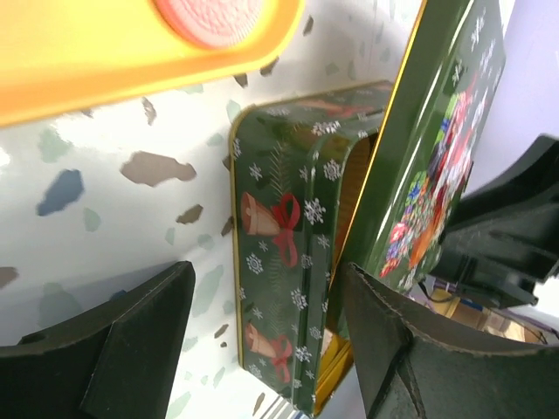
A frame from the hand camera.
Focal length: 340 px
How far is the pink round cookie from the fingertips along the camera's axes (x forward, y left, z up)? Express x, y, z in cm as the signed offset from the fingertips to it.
(-3.7, 1.5, 8.6)

